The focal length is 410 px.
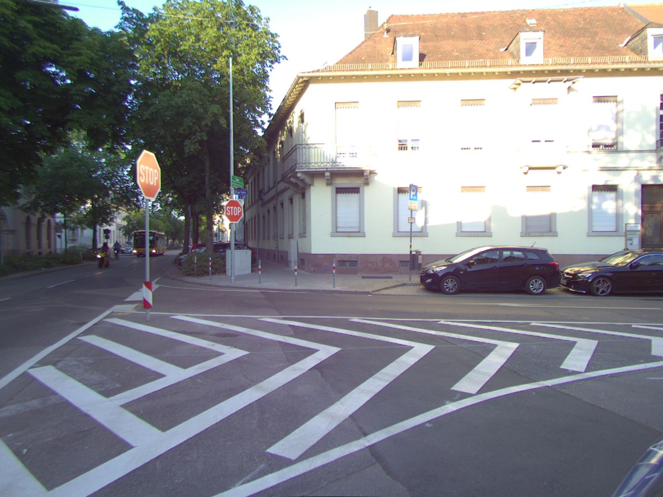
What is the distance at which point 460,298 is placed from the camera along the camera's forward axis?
11.5m

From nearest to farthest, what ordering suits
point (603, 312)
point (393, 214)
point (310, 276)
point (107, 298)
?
point (603, 312) < point (107, 298) < point (310, 276) < point (393, 214)

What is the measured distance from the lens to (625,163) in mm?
16818

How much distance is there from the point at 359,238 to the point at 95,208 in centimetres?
3705

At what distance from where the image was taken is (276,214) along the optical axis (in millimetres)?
25877

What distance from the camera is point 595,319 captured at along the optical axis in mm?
8140

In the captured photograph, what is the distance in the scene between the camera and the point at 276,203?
2592cm

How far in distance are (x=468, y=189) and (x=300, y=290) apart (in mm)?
8803

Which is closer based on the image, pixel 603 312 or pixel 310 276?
pixel 603 312

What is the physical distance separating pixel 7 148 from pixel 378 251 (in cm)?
1714

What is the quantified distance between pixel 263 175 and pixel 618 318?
27980mm

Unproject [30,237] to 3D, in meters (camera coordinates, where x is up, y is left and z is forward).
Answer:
(0.98, 28.32, 38.76)

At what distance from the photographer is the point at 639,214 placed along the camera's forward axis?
16908 mm

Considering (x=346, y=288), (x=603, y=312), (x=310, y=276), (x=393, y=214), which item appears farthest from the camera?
(x=393, y=214)

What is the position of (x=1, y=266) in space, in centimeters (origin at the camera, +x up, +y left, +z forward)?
(-80, 1532, 1913)

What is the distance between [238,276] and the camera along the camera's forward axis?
17.6 meters

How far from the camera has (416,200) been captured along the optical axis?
17.8 m

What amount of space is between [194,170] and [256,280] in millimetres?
8409

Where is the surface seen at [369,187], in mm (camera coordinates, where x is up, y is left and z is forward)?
(2524, -1648, 17720)

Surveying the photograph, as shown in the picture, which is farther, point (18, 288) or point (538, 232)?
point (538, 232)

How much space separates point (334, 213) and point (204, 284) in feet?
19.9

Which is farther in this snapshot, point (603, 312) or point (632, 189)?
point (632, 189)

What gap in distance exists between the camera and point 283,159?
19889mm
